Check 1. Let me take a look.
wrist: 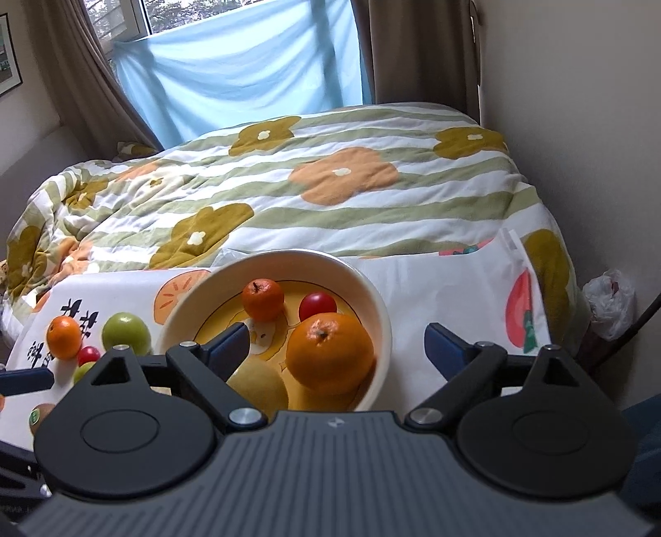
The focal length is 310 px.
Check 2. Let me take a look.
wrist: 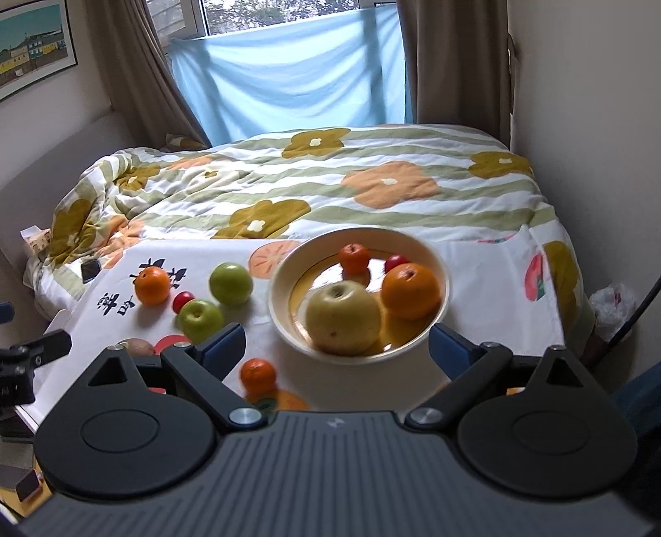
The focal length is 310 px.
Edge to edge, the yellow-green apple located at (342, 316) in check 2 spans 7 centimetres.
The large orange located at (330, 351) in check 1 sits 19 centimetres from the camera.
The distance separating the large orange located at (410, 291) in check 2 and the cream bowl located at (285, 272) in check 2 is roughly 15 centimetres.
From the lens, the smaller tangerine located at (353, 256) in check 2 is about 37 centimetres away.
